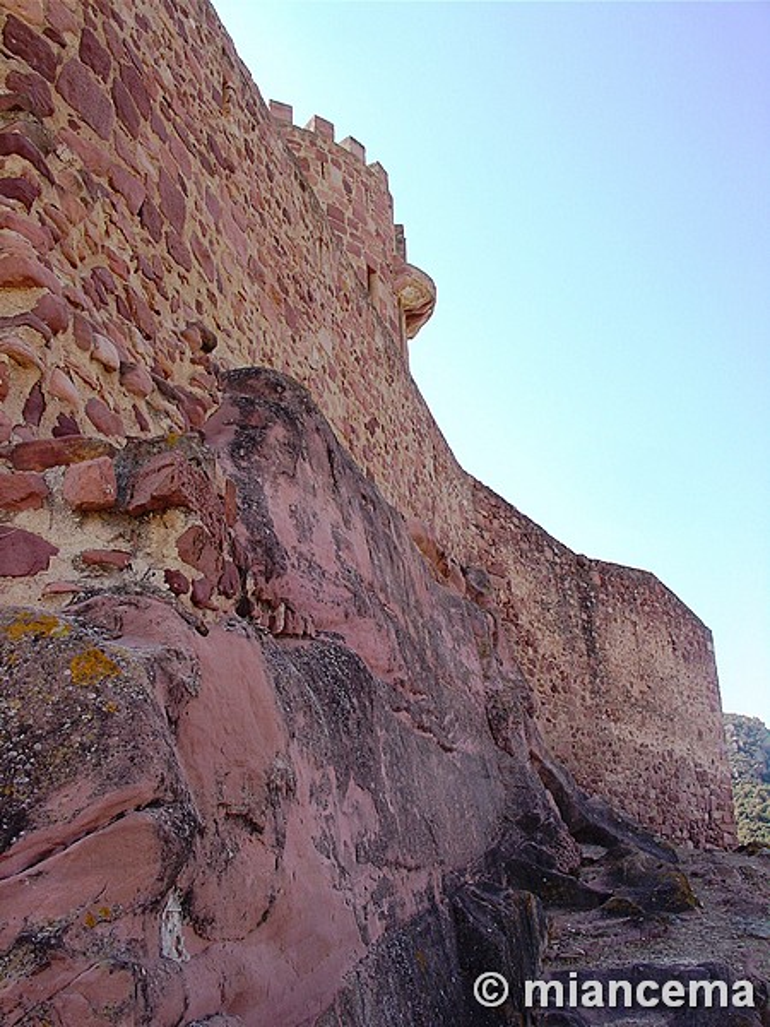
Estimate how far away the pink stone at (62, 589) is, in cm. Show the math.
Endpoints: (43, 590), (83, 587)
Actual span ≈ 7.7 cm
Span in pixels = √((83 − 43)² + (590 − 587)²) = 40 px
Focal length ≈ 910 px
Distance = focal length × actual span / span in pixels = 910 × 7.7 / 40 = 175.2 cm
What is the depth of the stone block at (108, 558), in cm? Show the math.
Endpoints: (80, 559), (131, 561)
Actual span ≈ 10.3 cm
Span in pixels = √((131 − 80)² + (561 − 559)²) = 51 px
Distance = focal length × actual span / span in pixels = 910 × 10.3 / 51 = 183.8 cm
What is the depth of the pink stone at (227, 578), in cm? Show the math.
Endpoints: (234, 563), (225, 597)
Actual span ≈ 8.1 cm
Span in pixels = √((234 − 225)² + (597 − 563)²) = 35 px
Distance = focal length × actual span / span in pixels = 910 × 8.1 / 35 = 210.6 cm
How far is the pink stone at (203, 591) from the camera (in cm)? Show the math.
Endpoints: (202, 577), (202, 608)
Actual span ≈ 6.7 cm
Span in pixels = 608 − 577 = 31 px
Distance = focal length × actual span / span in pixels = 910 × 6.7 / 31 = 196.7 cm
